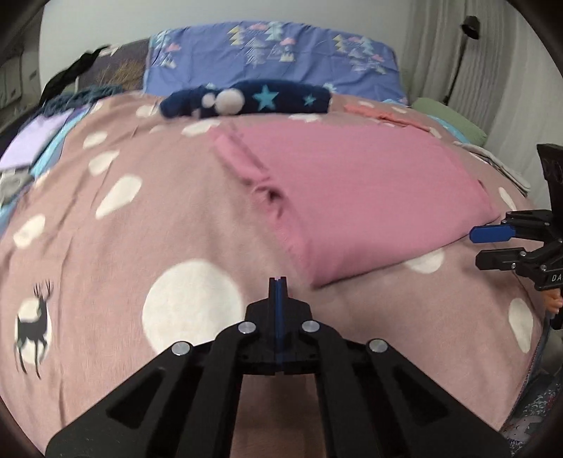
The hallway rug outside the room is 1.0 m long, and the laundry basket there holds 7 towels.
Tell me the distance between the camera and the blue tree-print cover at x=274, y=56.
836 millimetres
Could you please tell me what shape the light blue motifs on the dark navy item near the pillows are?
They are star-shaped.
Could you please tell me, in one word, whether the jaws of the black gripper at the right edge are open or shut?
Open
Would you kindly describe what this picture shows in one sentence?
The picture shows a bed with a brownish-pink patterned bedspread, a pink cloth lying on it, and pillows at the far end, with black gripper parts in the foreground and at the right.
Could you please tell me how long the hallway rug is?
The hallway rug is 1.0 m long.
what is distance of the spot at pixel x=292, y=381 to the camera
97 millimetres
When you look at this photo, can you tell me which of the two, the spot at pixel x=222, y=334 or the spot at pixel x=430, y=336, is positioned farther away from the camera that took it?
The spot at pixel x=430, y=336
